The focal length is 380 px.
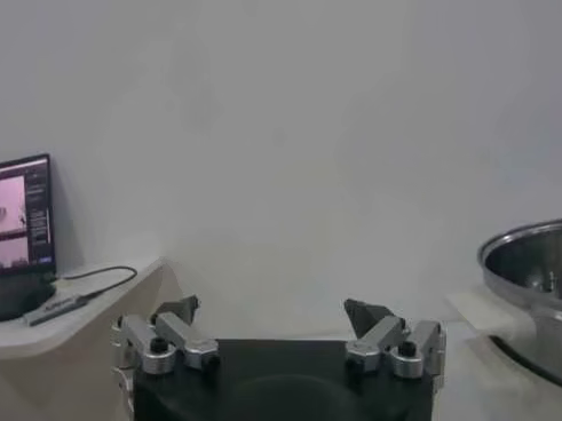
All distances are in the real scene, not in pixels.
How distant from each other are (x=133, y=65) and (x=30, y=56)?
0.789ft

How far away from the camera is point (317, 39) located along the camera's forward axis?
702mm

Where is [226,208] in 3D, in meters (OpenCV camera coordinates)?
(-0.111, -0.003, 0.749)

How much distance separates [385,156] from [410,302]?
0.911ft

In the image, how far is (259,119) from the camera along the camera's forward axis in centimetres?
72.6

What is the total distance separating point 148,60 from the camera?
0.742 metres

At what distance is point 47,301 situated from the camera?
56.8 cm

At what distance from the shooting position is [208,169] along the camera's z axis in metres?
0.747

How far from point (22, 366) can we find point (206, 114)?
731 millimetres

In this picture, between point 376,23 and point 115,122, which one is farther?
point 115,122

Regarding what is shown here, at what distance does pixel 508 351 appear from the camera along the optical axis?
0.354 m

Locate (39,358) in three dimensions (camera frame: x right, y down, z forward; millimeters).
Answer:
(-563, 345, 833)

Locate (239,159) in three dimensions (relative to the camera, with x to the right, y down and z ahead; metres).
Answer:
(-0.082, -0.099, 0.737)

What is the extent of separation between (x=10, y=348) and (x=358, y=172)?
598mm

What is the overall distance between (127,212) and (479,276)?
27.36 inches

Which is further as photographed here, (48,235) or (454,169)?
(48,235)

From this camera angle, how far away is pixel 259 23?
71.1 centimetres

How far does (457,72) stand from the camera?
26.71 inches

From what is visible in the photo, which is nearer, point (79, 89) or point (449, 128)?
point (449, 128)

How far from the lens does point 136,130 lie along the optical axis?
758mm

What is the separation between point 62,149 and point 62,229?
17.4 cm
